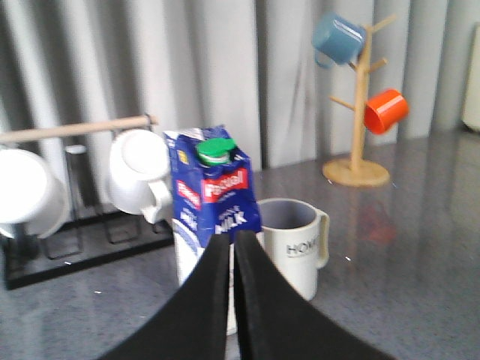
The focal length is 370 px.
The cup at x=339, y=39 sits 67.6cm from the camera.
The cup at x=339, y=39 is roughly 9.7cm across.
